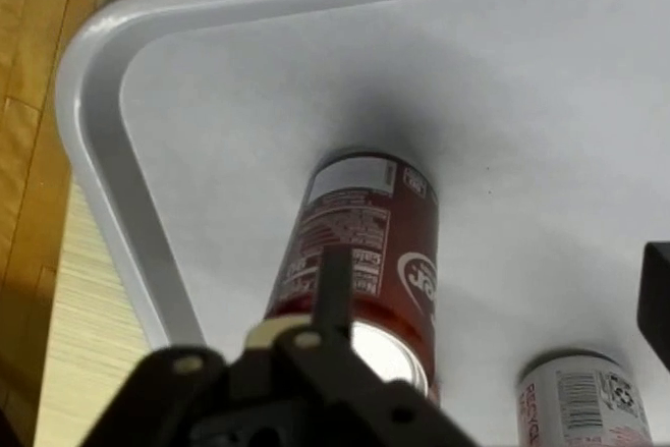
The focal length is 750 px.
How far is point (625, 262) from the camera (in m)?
0.314
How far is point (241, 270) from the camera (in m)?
0.341
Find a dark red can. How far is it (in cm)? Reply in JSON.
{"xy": [368, 211], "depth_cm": 25.6}
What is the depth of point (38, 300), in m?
1.331
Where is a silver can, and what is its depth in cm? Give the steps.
Position in the image: (580, 402)
Edges: (518, 401), (638, 398)
Size in the image = √((638 − 518)² + (401 − 398)²) = 120 px
True size ≈ 5.2 cm
Distance = focal length × true size / size in the image = 750 × 5.2 / 120 = 32.5 cm
